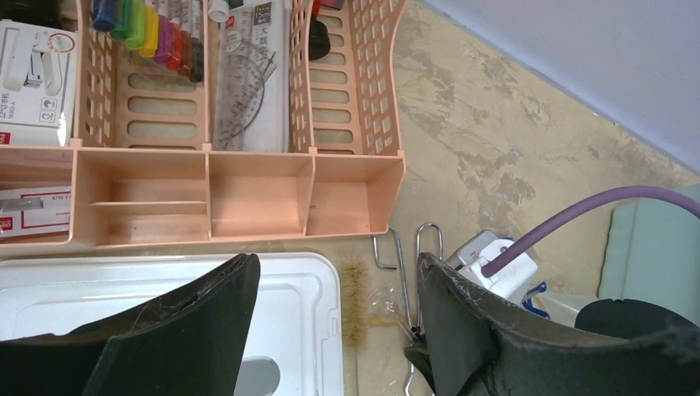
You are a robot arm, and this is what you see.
> how far forward along the tool axis is the orange organizer @ 388,165 relative to the finger tips
A: 16 cm
B: 27 cm
C: 73 cm
D: 44 cm
A
> Verify: TCP axis passes within 4.5 cm of the orange organizer @ 388,165.
A: No
B: Yes
A
